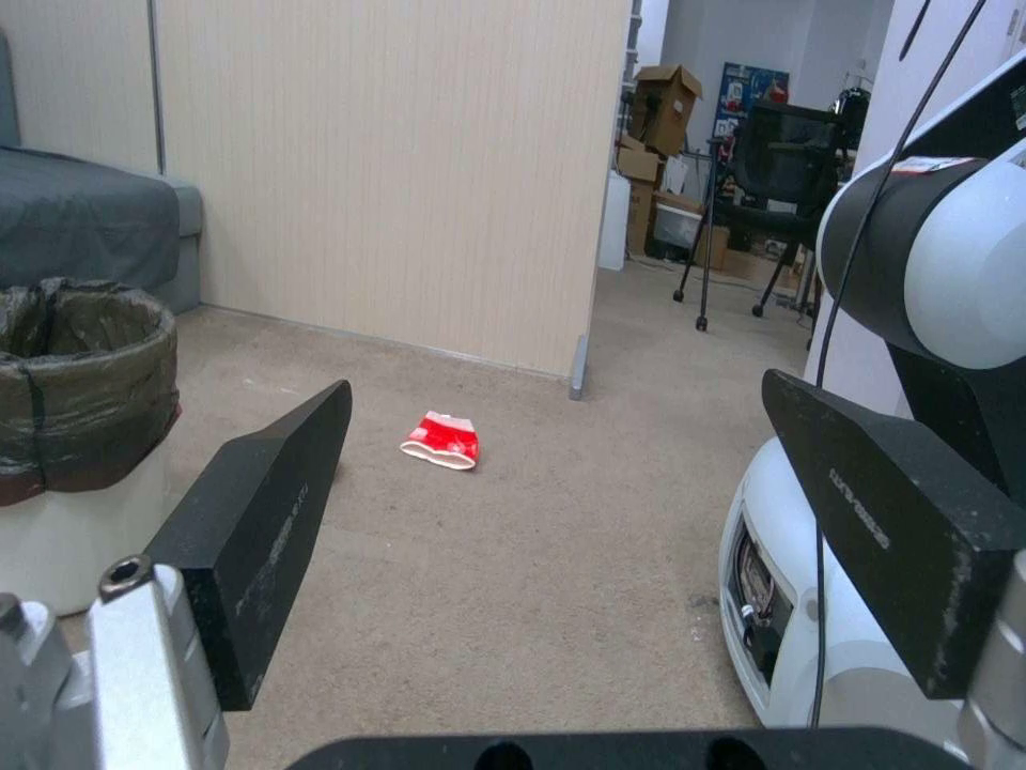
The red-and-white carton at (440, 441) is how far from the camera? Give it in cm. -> 110.9 cm
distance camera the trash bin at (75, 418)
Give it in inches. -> 22.6 in
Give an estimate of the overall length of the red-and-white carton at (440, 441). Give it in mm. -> 151 mm
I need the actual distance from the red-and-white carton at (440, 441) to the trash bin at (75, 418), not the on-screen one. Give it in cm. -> 63.2 cm
